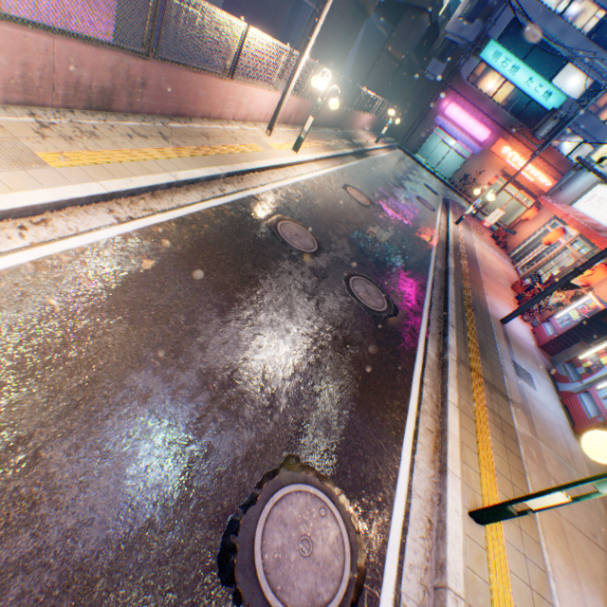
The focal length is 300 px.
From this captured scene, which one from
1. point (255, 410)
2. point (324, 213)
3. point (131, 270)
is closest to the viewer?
point (255, 410)

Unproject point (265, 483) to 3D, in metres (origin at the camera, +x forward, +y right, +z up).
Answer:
(3.09, -0.39, -1.83)

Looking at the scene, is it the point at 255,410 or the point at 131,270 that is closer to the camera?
the point at 255,410

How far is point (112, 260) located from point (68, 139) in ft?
7.93

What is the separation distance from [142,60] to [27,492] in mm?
6919

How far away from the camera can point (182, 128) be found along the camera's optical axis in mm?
7027

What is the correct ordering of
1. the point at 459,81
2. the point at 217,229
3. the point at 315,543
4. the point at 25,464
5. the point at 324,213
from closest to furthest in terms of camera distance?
the point at 25,464, the point at 315,543, the point at 217,229, the point at 324,213, the point at 459,81

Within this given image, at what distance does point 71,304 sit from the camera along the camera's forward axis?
326cm

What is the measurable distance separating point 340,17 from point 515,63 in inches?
801

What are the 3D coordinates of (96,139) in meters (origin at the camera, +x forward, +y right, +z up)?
(5.04, -3.44, 2.72)

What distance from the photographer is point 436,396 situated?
558 centimetres

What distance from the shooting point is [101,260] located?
12.5ft

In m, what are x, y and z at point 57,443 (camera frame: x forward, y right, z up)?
(2.47, -2.00, -1.14)

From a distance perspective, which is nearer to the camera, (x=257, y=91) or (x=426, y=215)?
(x=257, y=91)

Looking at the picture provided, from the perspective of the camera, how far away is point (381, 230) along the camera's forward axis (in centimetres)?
1030

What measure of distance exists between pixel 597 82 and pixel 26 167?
36235 mm

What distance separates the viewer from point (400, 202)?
14.6 m

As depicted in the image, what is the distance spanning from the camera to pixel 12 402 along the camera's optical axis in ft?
8.17

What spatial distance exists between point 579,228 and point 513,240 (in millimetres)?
7655

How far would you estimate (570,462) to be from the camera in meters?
6.15

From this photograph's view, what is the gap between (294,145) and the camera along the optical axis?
10.2 m

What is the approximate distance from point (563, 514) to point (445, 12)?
39822 mm

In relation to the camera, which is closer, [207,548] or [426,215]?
[207,548]
